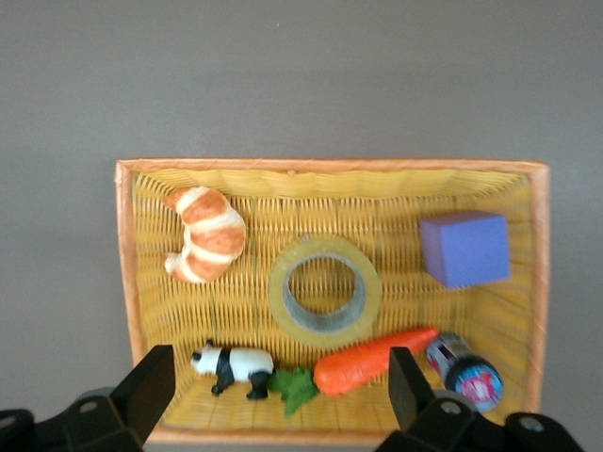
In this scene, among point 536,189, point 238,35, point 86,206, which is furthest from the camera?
point 86,206

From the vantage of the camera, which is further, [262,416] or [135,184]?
[262,416]

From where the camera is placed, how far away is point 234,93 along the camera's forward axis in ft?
1.253

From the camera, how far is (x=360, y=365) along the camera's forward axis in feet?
1.273

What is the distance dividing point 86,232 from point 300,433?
31.6 centimetres

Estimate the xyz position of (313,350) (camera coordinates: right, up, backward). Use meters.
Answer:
(0.010, -0.138, -0.418)

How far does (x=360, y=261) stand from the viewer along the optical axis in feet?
1.160

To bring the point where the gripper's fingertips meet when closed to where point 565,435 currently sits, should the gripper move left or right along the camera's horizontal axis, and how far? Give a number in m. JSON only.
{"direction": "right", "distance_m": 0.077}

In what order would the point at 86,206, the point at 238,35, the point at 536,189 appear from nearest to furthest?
the point at 536,189
the point at 238,35
the point at 86,206

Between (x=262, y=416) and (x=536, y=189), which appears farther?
(x=262, y=416)

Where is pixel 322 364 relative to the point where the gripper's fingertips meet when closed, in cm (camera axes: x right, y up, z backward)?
(3.0, -8.3, -22.8)

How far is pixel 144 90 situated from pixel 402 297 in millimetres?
356

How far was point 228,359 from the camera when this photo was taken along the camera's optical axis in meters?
0.391

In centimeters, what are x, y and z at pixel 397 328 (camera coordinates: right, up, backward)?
(10.4, -11.1, -41.1)

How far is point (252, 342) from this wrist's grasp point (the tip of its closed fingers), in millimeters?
262

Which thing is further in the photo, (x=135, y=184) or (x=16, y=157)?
(x=16, y=157)

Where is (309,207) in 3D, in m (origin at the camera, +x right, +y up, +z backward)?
(0.005, 0.024, -0.396)

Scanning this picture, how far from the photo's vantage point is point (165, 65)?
0.378 m

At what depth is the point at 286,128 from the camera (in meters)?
0.386

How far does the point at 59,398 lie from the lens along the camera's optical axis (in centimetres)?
42.9

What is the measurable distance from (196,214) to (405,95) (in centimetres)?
24.6

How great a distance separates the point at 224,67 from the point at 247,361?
12.23 inches

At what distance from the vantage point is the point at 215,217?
1.150 feet

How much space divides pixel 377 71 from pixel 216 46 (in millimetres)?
169

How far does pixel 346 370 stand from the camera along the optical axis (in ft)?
1.269

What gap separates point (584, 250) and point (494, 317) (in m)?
0.132

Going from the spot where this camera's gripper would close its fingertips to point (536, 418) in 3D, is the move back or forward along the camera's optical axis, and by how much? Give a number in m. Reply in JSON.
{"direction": "back", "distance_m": 0.069}
